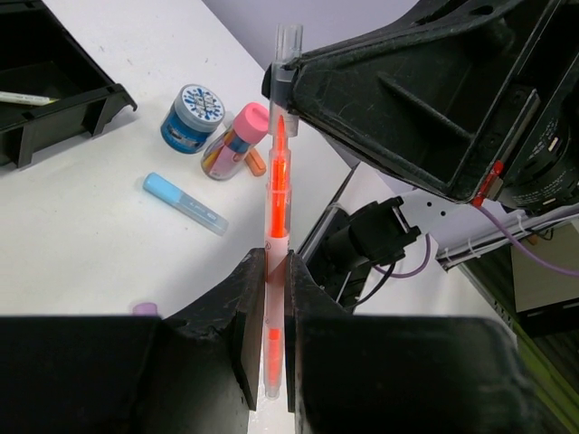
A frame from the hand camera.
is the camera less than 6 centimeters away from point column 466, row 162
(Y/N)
N.
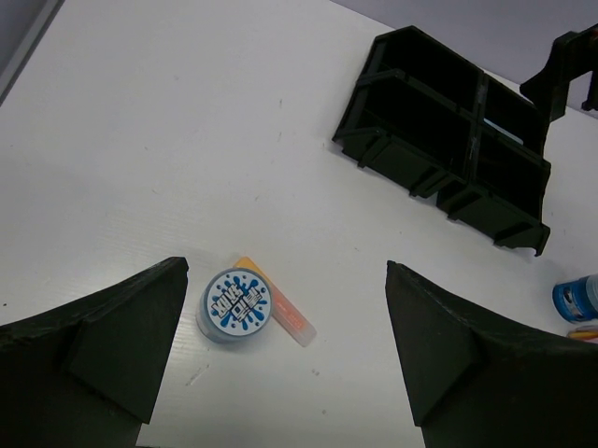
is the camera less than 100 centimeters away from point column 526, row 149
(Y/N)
Y.
